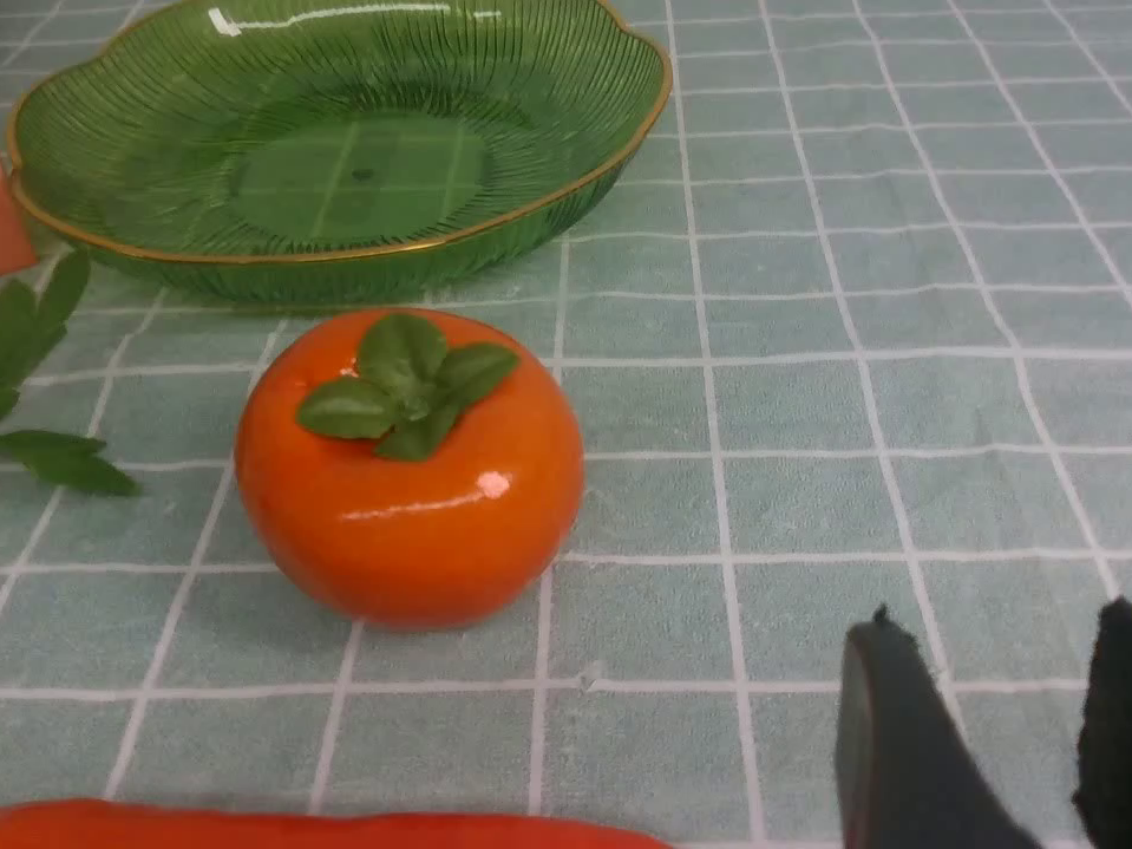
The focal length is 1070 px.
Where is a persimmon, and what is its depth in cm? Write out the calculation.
Location: (410, 463)
Endpoints: (236, 469), (582, 469)
Span in the image = 582 - 236 = 346 px
Physical span ≈ 8.3 cm
Distance = focal length × physical span / span in the image = 1070 × 8.3 / 346 = 25.7 cm
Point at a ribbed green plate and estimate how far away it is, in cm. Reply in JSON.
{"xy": [300, 150], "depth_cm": 46.9}
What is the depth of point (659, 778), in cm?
24.4
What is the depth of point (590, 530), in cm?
30.0
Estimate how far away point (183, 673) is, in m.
0.273
